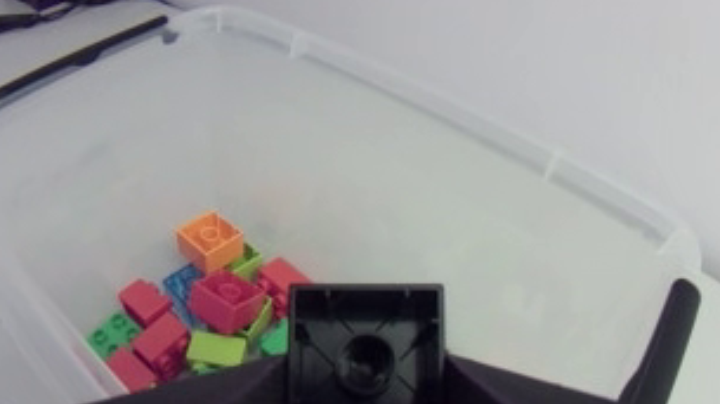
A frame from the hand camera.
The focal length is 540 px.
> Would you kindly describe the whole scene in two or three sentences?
A translucent plastic bin with black handles stands against a pale background, with a small pile of colourful toy bricks gathered in one corner. The bricks are red, pinkish-red, orange, green, lime and blue, and the rest of the visible floor of the bin is empty. A black, square, hollow part with dark arms on either side is in the foreground at the bottom edge.
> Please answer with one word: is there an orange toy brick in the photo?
Yes
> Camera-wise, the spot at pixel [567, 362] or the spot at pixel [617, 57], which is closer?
the spot at pixel [567, 362]
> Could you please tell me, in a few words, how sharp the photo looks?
Slightly soft and low-resolution.
